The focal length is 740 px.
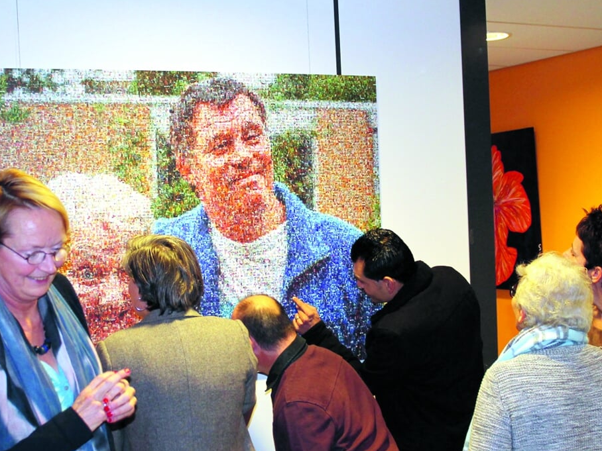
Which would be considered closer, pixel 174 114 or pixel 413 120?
pixel 174 114

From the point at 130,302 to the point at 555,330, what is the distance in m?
1.42

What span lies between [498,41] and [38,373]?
4063mm

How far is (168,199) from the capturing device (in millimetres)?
2670

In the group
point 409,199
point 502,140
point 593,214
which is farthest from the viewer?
point 502,140

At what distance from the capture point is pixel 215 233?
2755 mm

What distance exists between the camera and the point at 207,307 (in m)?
2.73

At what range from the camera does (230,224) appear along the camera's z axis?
278cm

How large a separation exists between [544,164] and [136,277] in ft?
13.9

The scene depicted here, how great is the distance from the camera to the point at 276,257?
2855mm

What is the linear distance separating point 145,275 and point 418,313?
98 cm

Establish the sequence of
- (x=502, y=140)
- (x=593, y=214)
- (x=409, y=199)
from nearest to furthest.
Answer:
1. (x=593, y=214)
2. (x=409, y=199)
3. (x=502, y=140)

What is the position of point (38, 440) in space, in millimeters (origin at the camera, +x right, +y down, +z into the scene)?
(-530, 436, 1459)

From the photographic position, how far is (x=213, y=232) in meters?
2.75

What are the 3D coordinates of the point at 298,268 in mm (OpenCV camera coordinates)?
(-10, 168, 2894)

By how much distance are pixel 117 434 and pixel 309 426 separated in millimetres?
532

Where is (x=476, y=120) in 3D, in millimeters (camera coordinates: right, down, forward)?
(778, -468, 3373)

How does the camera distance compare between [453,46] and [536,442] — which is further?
[453,46]

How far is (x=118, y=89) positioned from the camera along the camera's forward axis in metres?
2.61

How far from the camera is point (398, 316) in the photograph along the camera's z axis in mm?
2549

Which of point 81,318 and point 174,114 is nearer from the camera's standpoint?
point 81,318

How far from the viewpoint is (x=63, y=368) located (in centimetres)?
168

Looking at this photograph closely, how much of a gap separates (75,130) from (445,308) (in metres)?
1.42
